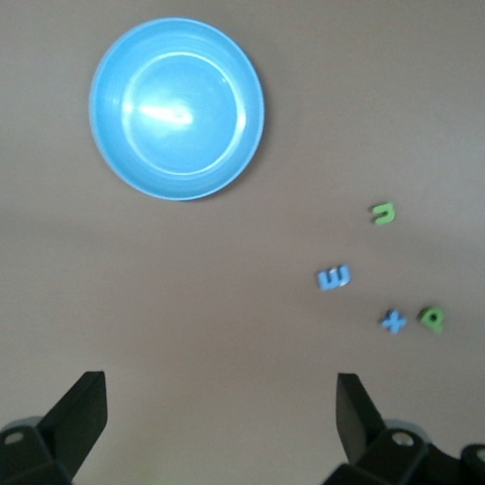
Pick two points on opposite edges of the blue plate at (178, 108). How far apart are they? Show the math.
Real span ≈ 19.7 cm
Opposite edges: (90, 109), (263, 109)
Span in pixels = 263 - 90 = 173 px
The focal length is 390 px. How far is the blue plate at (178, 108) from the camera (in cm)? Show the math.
Distance from the camera = focal length × real span / span in pixels = 390 × 19.7 / 173 = 44.4 cm
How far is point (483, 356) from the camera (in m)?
0.518
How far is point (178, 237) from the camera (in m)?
0.498
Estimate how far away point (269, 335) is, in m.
0.522
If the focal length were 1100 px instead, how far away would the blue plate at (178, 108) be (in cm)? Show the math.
Distance from the camera = focal length × real span / span in pixels = 1100 × 19.7 / 173 = 125.3 cm
